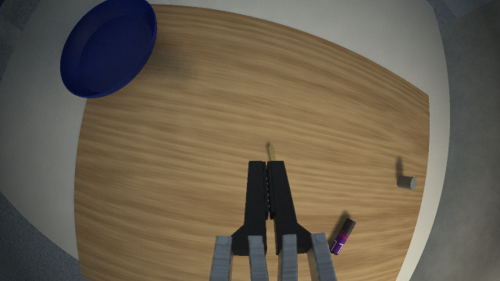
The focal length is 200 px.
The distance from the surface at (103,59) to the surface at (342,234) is 14.6 in.
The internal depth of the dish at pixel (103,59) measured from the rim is 1.1 in.
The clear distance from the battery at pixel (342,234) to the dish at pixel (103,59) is 11.7 in.
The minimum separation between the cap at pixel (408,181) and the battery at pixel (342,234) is 4.0 in.
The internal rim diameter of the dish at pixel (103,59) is 5.2 in.
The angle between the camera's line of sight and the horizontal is 81 degrees.
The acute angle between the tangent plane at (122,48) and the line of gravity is 90 degrees.
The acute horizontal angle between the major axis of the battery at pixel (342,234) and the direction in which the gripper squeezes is 61 degrees.
